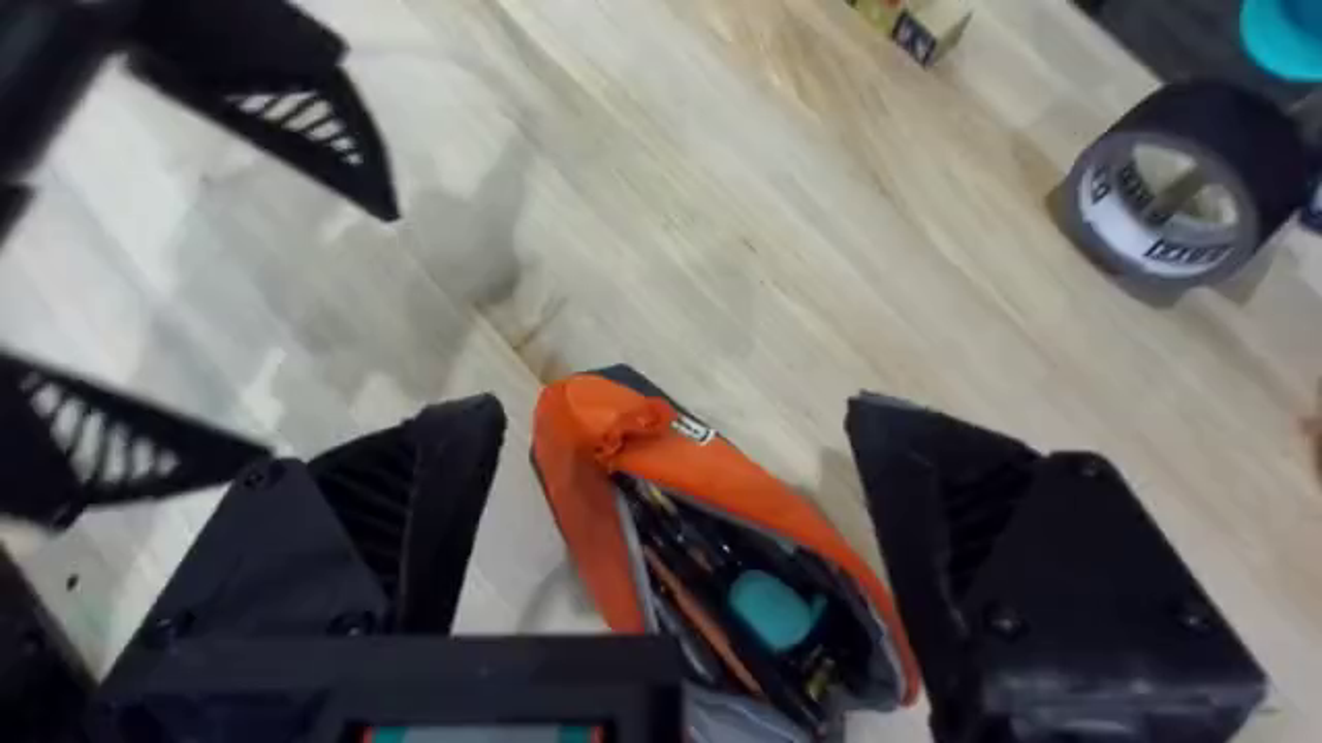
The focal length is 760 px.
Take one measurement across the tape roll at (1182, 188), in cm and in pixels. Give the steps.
True span ~ 8.7 cm
Opposite edges: (1120, 119), (1253, 252)
Span in the image = sqrt((1253 - 1120)**2 + (252 - 119)**2) = 188 px
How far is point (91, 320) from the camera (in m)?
0.454
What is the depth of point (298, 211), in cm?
46.4
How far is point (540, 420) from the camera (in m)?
0.385
